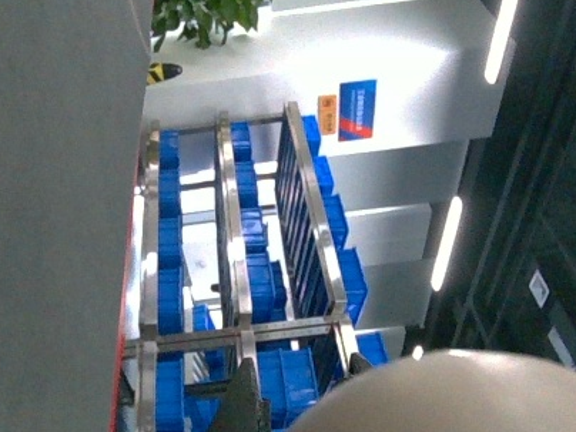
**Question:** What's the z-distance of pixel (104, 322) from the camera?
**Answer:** 0.679 m

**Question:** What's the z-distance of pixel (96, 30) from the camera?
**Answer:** 0.841 m

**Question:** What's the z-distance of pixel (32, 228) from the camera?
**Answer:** 0.495 m

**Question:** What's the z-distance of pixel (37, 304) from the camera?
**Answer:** 0.481 m

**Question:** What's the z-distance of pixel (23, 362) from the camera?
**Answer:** 0.435 m

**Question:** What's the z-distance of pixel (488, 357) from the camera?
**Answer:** 0.082 m

